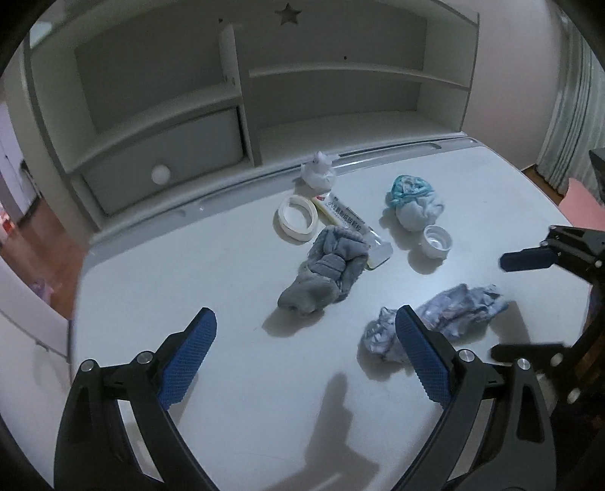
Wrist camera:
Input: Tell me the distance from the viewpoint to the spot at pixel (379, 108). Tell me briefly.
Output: In this image, the depth of the spot at pixel (379, 108) is roughly 461 mm.
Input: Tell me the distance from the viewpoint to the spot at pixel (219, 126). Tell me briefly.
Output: In this image, the depth of the spot at pixel (219, 126) is roughly 245 mm.
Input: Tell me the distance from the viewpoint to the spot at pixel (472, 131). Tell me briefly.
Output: In this image, the depth of the spot at pixel (472, 131) is roughly 734 mm.
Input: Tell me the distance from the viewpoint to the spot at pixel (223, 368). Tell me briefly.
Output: In this image, the depth of the spot at pixel (223, 368) is roughly 138 mm.
